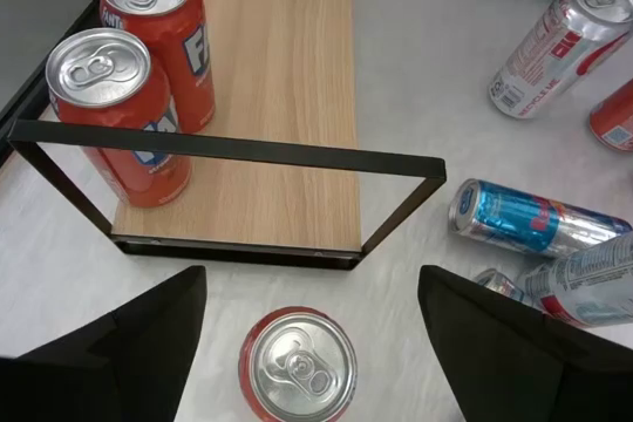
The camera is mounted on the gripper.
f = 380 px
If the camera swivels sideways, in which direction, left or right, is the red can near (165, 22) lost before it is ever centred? Right.
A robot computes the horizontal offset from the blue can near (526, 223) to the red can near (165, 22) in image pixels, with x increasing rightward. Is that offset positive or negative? Negative.
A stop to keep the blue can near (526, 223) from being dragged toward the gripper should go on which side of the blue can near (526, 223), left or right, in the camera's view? Left.
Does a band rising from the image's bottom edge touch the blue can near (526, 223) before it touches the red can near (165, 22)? Yes.
